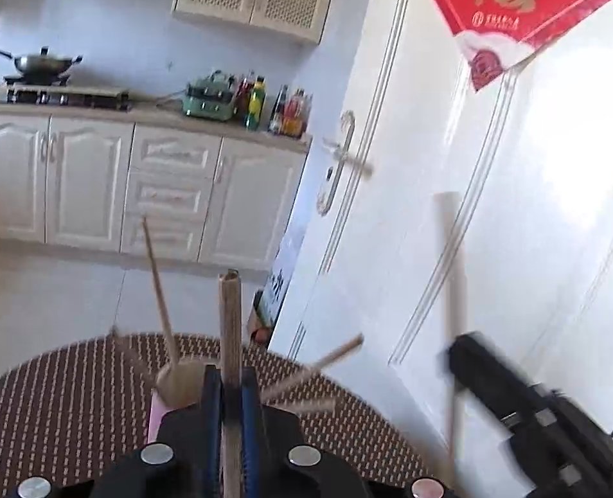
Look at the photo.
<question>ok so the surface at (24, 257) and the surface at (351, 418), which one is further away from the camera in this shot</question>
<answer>the surface at (24, 257)</answer>
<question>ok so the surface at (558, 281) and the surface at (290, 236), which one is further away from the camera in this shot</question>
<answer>the surface at (290, 236)</answer>
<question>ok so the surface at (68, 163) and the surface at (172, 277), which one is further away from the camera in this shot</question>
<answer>the surface at (172, 277)</answer>
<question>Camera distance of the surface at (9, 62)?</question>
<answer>about 1.6 m</answer>
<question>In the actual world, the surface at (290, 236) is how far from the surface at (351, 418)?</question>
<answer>about 1.3 m</answer>
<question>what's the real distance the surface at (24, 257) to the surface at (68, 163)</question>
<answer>about 0.5 m</answer>
